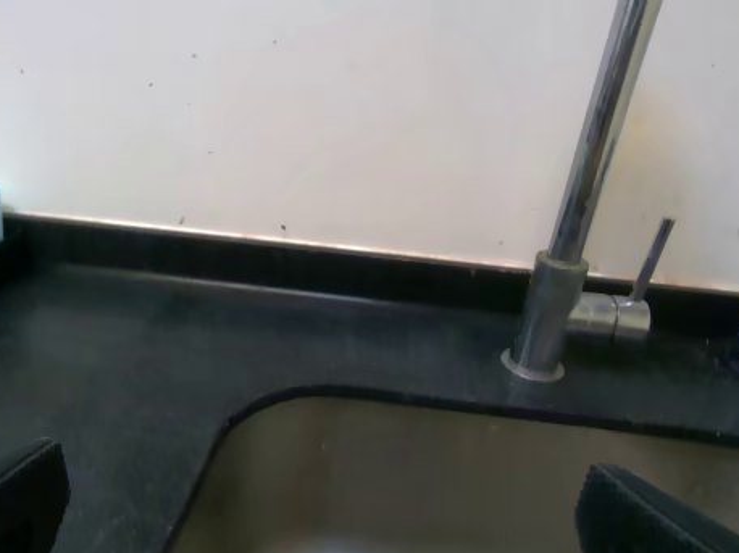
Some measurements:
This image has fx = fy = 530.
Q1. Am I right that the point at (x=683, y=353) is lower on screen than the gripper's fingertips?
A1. No

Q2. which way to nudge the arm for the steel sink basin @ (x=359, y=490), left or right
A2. Right

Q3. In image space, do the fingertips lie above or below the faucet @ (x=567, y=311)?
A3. Below

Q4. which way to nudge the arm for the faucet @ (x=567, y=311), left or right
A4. Right

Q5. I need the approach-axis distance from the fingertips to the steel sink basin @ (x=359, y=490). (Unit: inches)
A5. 4.6 in

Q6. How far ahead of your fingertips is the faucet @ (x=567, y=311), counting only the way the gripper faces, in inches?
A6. 8.9 in

